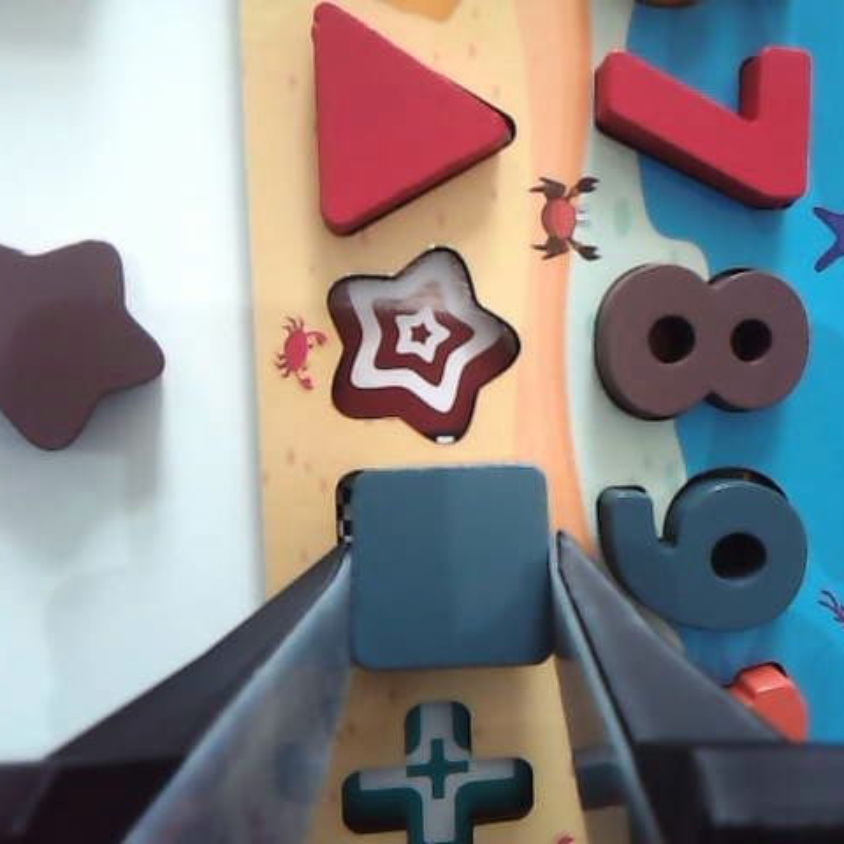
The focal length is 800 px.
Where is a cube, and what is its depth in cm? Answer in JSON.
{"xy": [451, 565], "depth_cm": 12.6}
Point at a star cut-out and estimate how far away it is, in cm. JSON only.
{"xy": [424, 340], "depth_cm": 14.7}
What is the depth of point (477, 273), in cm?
14.3
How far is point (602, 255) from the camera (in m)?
0.146
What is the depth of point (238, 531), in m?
0.144
